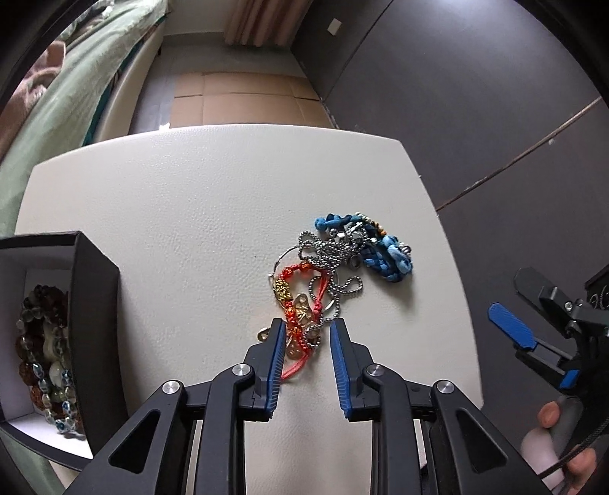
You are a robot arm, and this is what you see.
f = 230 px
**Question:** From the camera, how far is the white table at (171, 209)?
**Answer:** about 14.2 cm

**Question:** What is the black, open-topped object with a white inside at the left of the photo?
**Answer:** It is a box with beaded jewelry in it.

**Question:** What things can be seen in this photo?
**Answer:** There are bracelets and chains, a white table, an open box of beads, black and blue grippers, part of a bed, a curtain, cardboard and a person's fingers.

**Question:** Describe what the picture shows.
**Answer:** A black gripper with blue tips reaches toward a tangled pile of jewelry on a white table, with a box of beads on the left and another gripper near a hand on the right.

